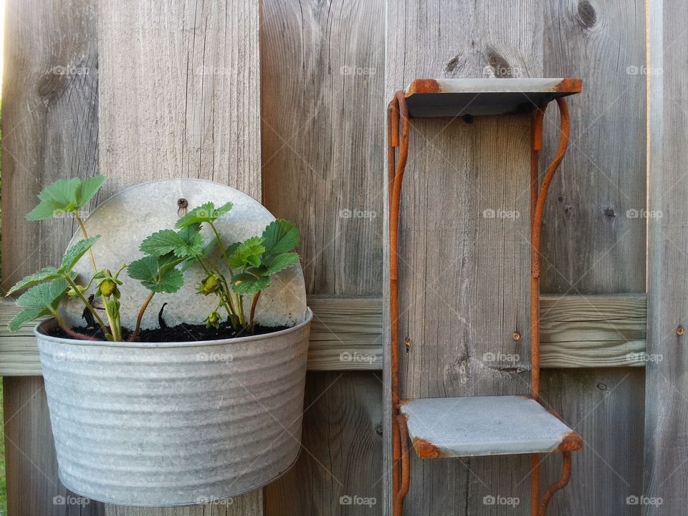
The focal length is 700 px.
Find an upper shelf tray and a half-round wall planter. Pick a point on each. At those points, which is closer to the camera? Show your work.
Upper shelf tray: at (483, 95), depth ~ 61.3 cm
Half-round wall planter: at (175, 383), depth ~ 52.4 cm
Depths: 52.4 < 61.3
Closer to the camera: half-round wall planter
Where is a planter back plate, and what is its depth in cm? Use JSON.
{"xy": [165, 213], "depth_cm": 63.6}
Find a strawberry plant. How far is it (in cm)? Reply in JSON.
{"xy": [155, 266], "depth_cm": 56.6}
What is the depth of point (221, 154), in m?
0.661
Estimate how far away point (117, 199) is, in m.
0.633
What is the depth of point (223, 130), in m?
0.661
